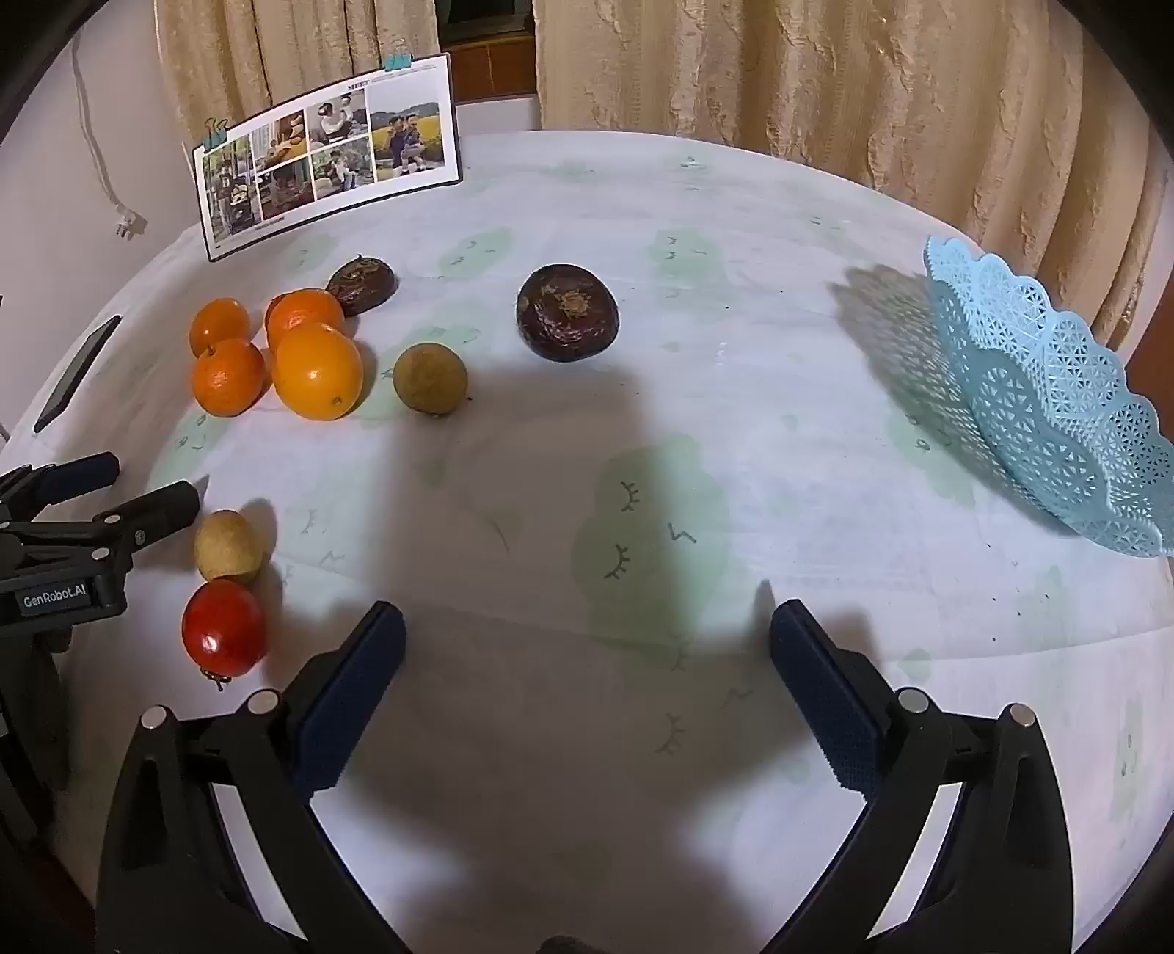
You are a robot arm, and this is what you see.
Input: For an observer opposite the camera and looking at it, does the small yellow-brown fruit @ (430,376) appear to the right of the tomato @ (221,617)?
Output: no
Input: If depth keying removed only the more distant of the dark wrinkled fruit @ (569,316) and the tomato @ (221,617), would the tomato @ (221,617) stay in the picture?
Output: yes
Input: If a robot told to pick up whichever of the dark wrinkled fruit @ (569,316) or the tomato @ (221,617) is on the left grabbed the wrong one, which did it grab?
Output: the dark wrinkled fruit
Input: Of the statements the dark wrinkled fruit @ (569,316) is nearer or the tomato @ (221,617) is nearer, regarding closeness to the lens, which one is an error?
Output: the dark wrinkled fruit is nearer
